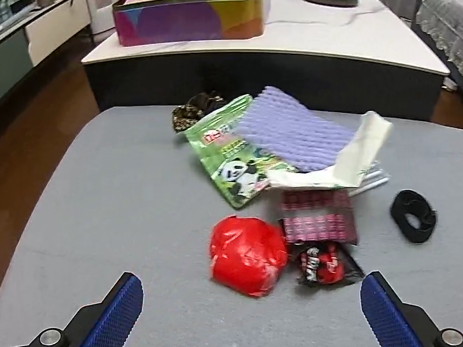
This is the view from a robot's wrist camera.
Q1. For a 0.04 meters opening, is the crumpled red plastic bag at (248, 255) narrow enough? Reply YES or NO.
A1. NO

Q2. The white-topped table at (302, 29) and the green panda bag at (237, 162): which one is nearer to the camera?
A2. green panda bag

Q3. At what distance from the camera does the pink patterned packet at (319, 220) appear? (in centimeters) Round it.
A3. 27

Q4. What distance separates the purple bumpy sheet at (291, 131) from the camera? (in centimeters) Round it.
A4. 36

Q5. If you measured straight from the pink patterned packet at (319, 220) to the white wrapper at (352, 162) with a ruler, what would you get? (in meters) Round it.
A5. 0.07

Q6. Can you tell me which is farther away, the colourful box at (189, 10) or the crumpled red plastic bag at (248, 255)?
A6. colourful box

